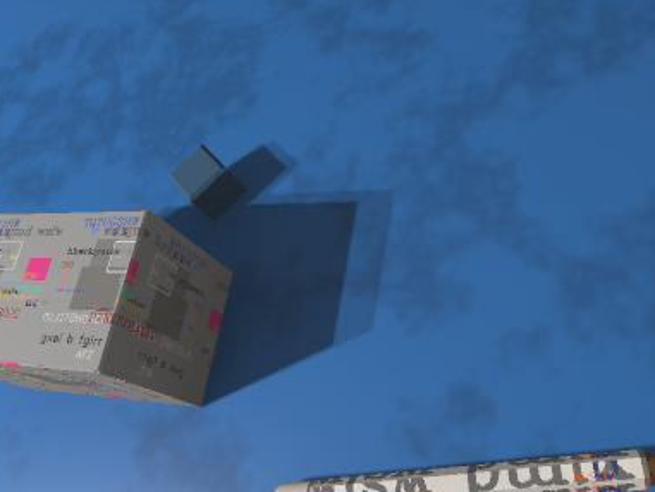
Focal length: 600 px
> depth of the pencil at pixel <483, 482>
16.8 centimetres
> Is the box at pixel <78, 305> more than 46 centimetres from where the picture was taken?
no
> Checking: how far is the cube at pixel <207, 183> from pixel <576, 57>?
15.2 centimetres
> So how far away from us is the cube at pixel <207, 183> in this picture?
24.8 centimetres
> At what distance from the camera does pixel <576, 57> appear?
23.1 centimetres
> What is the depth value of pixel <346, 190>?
24.5 centimetres
